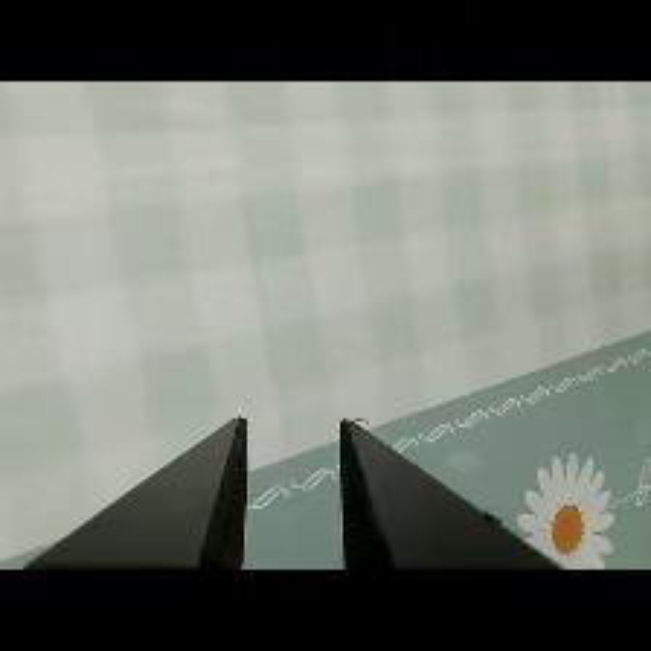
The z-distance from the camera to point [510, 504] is 51.6 centimeters.
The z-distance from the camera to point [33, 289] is 33.5 centimeters.
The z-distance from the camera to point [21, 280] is 33.2 centimeters.
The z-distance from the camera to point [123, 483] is 35.8 centimeters.
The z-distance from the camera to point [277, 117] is 40.6 centimeters.
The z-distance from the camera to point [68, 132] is 34.3 centimeters.
